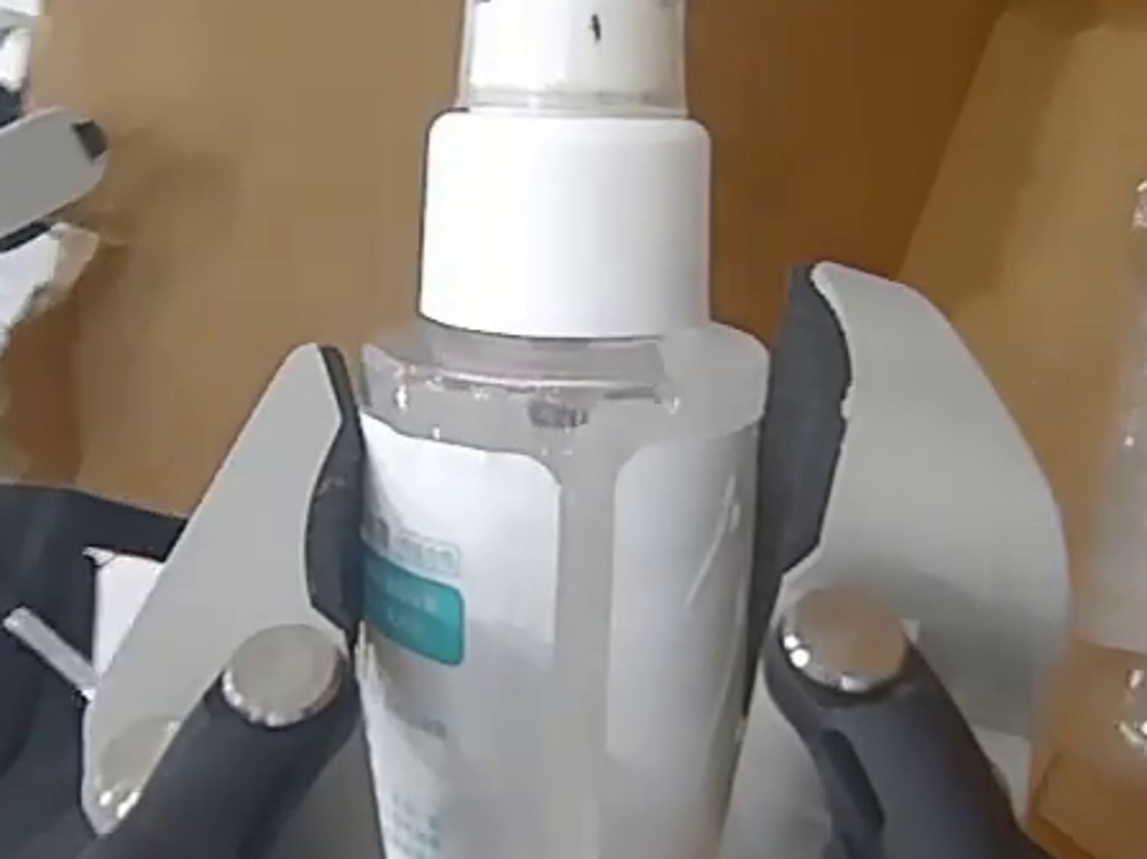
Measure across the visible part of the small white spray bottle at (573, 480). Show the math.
Physical span ≈ 3.4 cm
Edge pixels: (369, 480), (749, 480)
Span in the image = 749 - 369 = 380 px
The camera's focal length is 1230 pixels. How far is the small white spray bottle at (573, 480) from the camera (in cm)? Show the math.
Distance = focal length * physical span / span in the image = 1230 * 3.4 / 380 = 11.0 cm
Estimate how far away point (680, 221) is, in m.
0.112
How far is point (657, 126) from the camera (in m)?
0.111
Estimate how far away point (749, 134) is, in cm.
35.3
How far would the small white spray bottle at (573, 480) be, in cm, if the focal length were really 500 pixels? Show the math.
Distance = focal length * physical span / span in the image = 500 * 3.4 / 380 = 4.5 cm
